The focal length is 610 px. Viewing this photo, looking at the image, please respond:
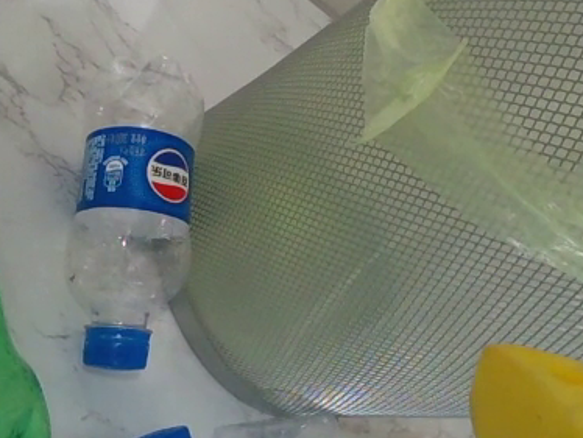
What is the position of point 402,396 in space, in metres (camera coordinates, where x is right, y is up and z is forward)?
(0.051, -0.082, 0.294)

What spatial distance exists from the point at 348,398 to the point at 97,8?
270mm

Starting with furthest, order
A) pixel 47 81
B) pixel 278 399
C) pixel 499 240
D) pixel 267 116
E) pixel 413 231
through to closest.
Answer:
pixel 278 399 > pixel 47 81 > pixel 267 116 > pixel 413 231 > pixel 499 240

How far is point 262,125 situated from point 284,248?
62mm

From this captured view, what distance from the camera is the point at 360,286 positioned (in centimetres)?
25.9

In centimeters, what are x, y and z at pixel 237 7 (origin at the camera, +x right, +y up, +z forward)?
(-4.3, 16.8, 47.4)

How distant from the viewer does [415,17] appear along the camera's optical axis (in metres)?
0.220

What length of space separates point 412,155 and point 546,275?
0.058 metres

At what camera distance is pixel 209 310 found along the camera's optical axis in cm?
32.2

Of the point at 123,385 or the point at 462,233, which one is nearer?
the point at 462,233

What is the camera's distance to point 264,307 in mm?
297

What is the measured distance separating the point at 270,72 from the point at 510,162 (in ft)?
0.546

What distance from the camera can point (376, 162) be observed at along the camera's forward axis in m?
0.236

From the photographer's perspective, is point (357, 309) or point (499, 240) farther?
point (357, 309)

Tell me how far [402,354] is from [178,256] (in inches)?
4.43

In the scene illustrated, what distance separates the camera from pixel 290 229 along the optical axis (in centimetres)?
27.5

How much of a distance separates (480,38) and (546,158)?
45 millimetres

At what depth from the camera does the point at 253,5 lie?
1.613ft

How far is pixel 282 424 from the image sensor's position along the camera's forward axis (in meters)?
0.322

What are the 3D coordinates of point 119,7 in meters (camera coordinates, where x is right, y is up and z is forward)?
(-0.111, 0.137, 0.377)

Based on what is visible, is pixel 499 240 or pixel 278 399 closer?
pixel 499 240

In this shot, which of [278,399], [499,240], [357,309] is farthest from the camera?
[278,399]

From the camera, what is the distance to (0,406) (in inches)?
8.18
